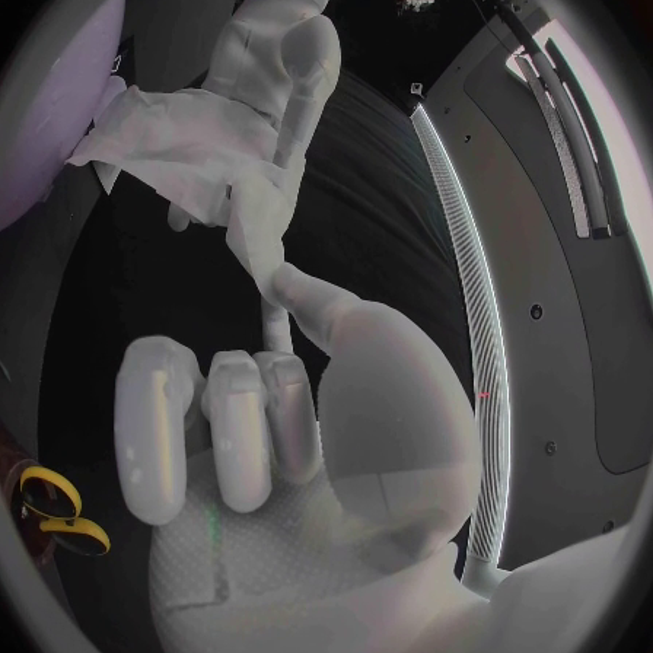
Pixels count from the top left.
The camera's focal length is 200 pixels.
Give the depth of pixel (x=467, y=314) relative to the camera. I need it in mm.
1115
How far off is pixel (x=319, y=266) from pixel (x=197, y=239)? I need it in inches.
15.9
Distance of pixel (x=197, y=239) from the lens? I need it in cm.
49.1
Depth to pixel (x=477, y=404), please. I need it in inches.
36.5
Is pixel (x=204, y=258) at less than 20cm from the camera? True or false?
false
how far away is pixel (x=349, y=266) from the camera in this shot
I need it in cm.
72.4
